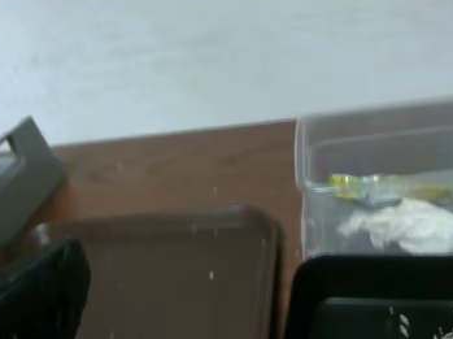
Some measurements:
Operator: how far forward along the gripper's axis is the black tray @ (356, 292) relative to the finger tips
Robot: 17.6 centimeters
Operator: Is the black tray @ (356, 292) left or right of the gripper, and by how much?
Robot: 5.4 centimeters right
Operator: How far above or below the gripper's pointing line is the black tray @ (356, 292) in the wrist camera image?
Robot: 19.6 centimeters down
